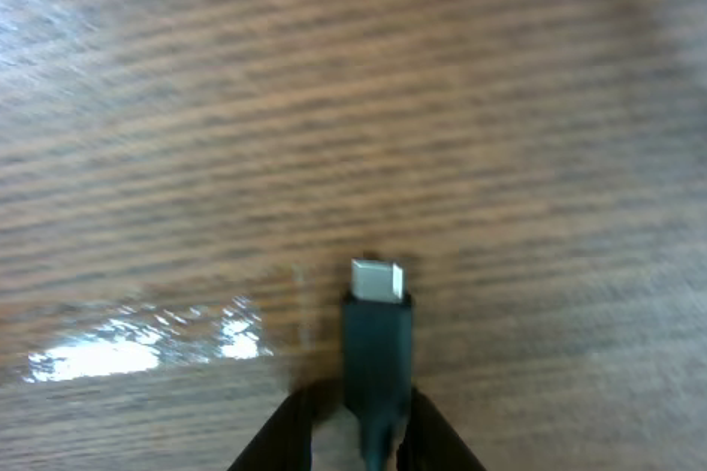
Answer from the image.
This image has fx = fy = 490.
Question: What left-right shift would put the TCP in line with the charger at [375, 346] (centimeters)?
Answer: 0.3 cm to the right.

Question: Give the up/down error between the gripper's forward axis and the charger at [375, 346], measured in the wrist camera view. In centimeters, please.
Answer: 1.9 cm up.

